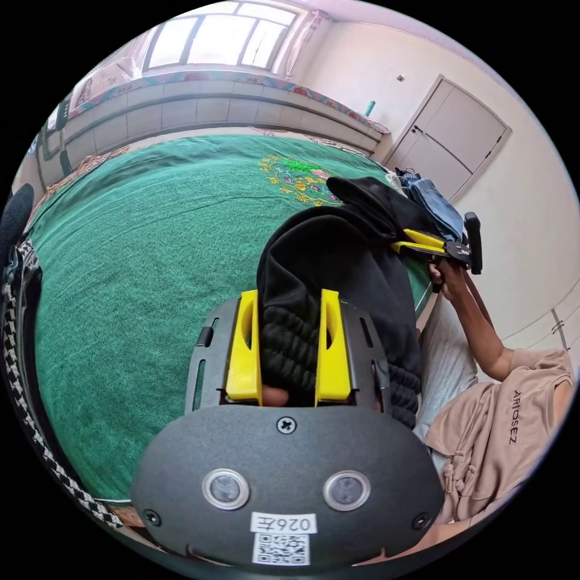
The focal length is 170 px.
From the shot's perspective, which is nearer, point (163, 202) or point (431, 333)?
point (163, 202)

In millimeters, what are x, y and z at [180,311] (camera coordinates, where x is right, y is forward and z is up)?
(-143, 191, -20)

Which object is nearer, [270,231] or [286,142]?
[270,231]

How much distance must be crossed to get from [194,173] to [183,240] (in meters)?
0.257

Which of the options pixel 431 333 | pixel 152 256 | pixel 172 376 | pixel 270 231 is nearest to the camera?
pixel 172 376

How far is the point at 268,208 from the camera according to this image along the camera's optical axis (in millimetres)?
333

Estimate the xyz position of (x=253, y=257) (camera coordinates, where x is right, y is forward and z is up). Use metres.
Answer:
(-0.061, 0.262, 0.061)

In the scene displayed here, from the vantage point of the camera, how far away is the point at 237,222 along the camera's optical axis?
28.9 cm

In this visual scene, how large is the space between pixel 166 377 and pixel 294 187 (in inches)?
19.43

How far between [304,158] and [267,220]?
1.669 feet

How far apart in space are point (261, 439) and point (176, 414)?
0.568ft

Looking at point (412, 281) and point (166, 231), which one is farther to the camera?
point (412, 281)

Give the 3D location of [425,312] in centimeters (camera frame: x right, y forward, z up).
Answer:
(37.5, 38.7, -4.8)

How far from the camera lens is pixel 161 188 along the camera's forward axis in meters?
0.279

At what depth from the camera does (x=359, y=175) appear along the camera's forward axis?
67.7 cm

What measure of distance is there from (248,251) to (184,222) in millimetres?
139

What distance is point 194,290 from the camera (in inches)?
8.25

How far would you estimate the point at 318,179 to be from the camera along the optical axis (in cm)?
48.8

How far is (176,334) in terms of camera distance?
177 mm

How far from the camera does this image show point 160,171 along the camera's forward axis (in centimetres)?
32.2

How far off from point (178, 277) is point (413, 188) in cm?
113.6

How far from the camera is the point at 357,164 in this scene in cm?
80.0

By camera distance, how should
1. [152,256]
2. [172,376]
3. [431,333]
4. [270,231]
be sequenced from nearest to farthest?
[172,376] < [152,256] < [270,231] < [431,333]
